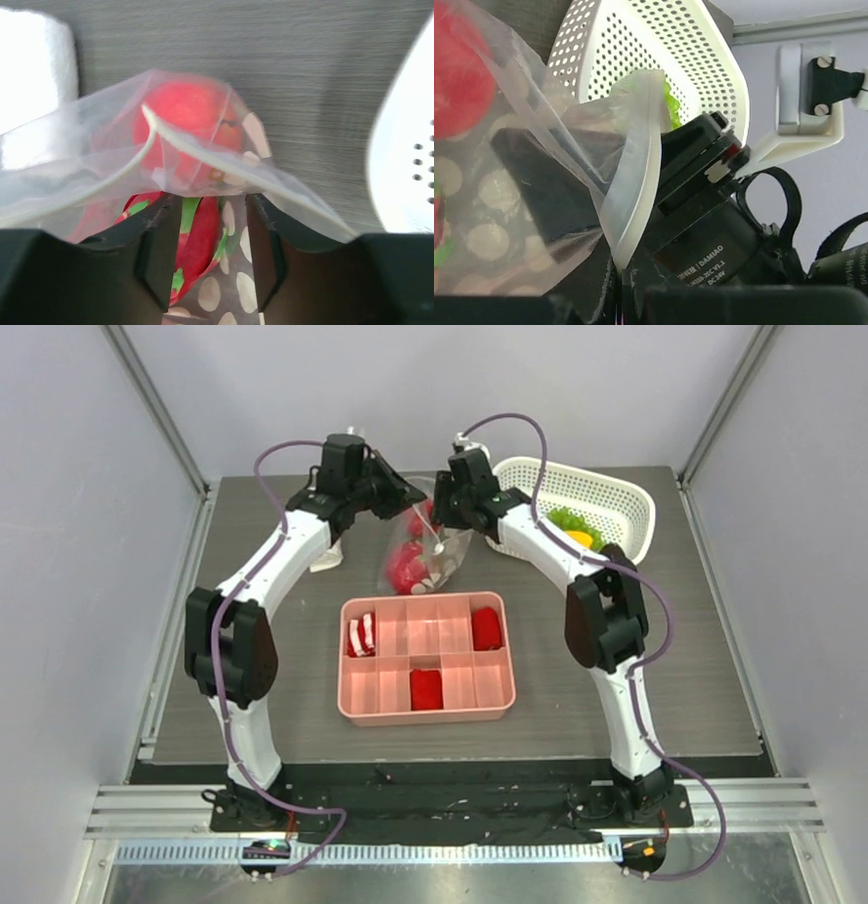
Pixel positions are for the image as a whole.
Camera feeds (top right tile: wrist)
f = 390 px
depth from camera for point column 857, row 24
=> 0.666 metres
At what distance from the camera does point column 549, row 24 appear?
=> 0.388 metres
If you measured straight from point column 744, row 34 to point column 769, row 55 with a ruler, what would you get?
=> 0.064 metres
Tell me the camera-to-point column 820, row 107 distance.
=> 0.168 metres
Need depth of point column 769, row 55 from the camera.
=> 0.764 metres
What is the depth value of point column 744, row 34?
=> 0.771 metres
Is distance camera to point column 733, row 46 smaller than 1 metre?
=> yep
